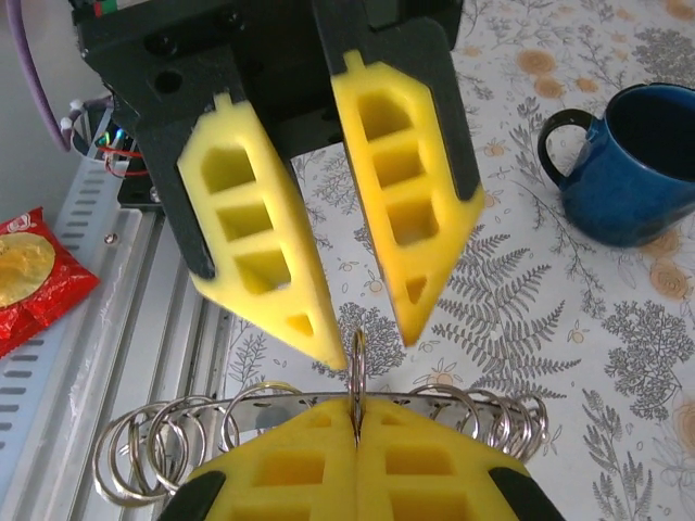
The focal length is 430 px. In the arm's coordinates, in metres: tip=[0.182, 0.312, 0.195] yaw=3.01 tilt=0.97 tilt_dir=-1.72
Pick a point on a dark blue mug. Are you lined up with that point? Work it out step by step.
Dark blue mug: pixel (628, 187)
Going straight down, the gripper lands at: (347, 474)
Offset right in the picture ~ 0.183 m
Offset up in the picture ~ 0.158 m
Picture right, in the arm's axes = (cos(yaw), sin(yaw)) = (cos(3.01), sin(3.01)) = (-0.991, 0.131)
Picture up, in the arm's axes = (-sin(yaw), cos(yaw)) = (-0.131, -0.991)
Move = offset right * picture right + offset up * picture up = 0.183 * (-0.991, 0.131) + 0.158 * (-0.131, -0.991) = (-0.202, -0.133) m
Goal = tip + move = (0.182, 0.312) + (-0.202, -0.133) = (-0.020, 0.179) m
Distance to move = sqrt((-0.202)**2 + (-0.133)**2) = 0.242 m
Lined up (within 0.02 m)? 0.242 >= 0.02, so no
